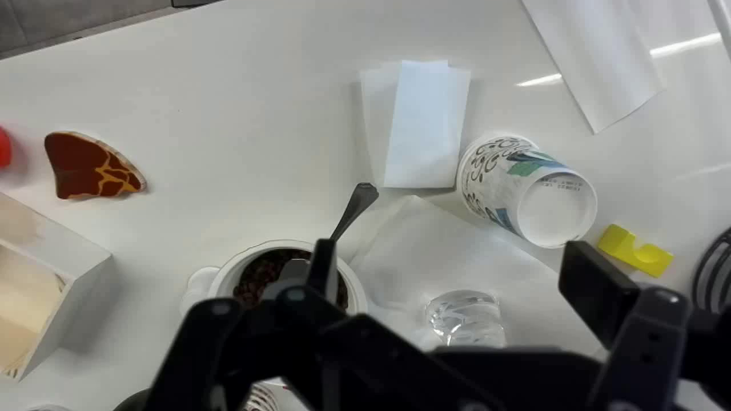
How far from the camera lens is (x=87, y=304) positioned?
0.453 metres

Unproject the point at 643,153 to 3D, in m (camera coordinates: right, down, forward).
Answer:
(0.283, -0.055, 0.431)

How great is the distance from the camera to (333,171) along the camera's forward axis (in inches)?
16.68

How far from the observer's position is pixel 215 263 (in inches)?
17.55

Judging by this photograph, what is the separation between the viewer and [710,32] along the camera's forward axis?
401mm

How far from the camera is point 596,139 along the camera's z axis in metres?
0.426

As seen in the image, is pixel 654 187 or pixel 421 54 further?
pixel 654 187

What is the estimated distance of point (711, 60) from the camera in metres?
0.408

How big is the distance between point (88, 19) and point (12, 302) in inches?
39.34

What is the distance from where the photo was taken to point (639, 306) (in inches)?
4.33

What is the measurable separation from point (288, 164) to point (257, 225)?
0.239 feet

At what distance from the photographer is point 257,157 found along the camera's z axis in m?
0.417

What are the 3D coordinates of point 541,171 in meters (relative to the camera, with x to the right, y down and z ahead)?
(0.125, -0.026, 0.303)

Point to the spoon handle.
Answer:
[353, 209]

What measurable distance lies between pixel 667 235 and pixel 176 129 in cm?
52.6

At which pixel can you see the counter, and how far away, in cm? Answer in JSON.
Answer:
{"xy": [256, 114], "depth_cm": 40.6}

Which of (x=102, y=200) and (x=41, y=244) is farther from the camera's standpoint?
(x=102, y=200)

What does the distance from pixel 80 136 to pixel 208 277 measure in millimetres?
182

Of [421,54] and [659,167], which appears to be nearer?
[421,54]
